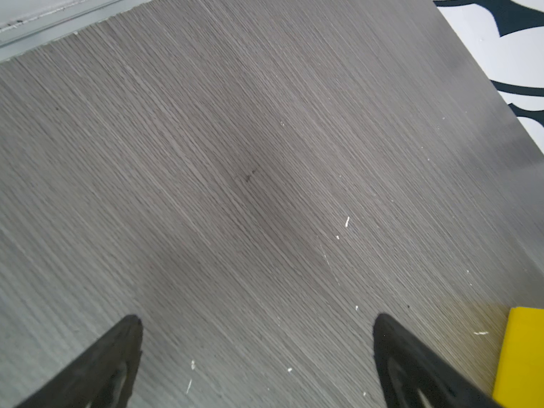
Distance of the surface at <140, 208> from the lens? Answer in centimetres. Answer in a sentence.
It's roughly 15.1 centimetres from the lens.
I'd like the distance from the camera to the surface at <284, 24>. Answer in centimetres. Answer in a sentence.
Its depth is about 24.8 centimetres.
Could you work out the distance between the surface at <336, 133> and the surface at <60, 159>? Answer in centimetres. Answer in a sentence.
It's about 22.6 centimetres.
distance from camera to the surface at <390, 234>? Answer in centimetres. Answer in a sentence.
The camera is 24.4 centimetres from the surface at <390, 234>.
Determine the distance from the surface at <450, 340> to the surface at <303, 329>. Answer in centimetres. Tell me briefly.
16.2 centimetres or so.
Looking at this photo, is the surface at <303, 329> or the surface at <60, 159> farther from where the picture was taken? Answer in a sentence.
The surface at <303, 329>, it's more distant.
